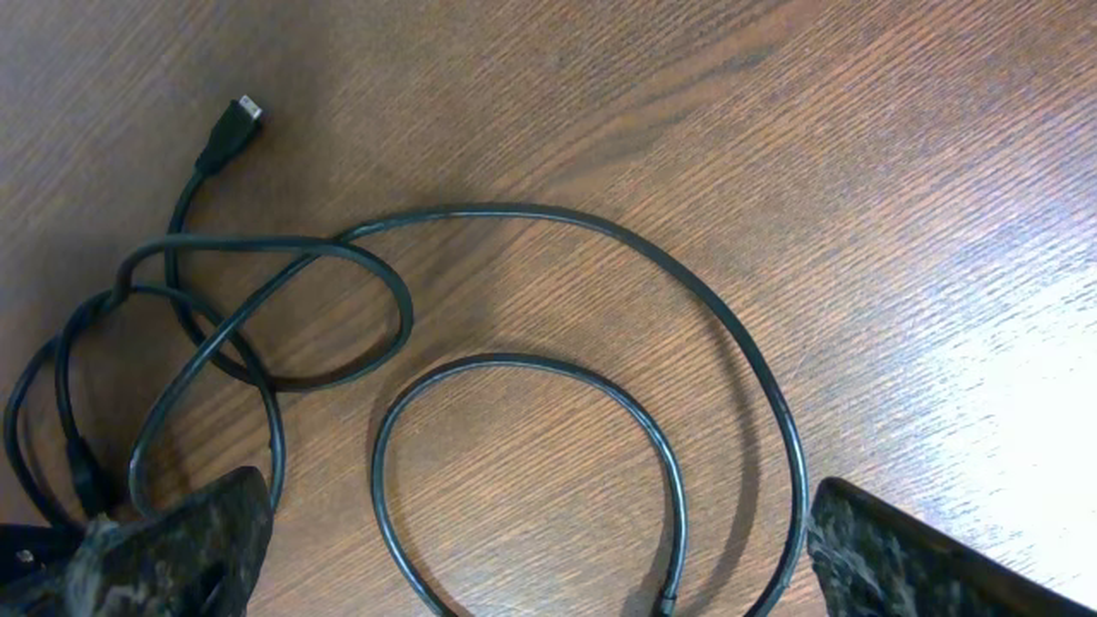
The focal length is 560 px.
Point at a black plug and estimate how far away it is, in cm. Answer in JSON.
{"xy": [237, 127], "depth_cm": 25.7}
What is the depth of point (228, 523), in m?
0.082
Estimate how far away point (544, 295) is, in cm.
23.7
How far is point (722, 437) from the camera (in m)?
0.225
